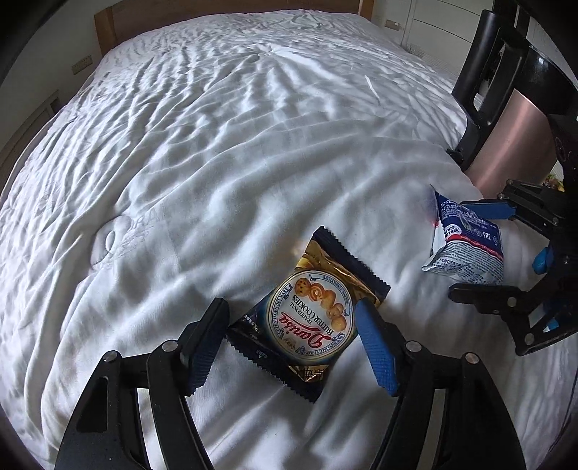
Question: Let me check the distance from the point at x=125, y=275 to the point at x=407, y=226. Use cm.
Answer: About 18.4 cm apart.

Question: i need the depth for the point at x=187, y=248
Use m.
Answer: It's roughly 0.116 m from the lens.

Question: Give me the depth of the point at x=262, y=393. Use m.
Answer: 0.088 m, roughly.

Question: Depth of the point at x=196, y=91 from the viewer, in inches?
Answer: Looks like 9.9 in.

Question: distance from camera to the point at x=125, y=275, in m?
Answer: Approximately 0.103 m.

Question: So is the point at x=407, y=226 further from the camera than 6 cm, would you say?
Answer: Yes

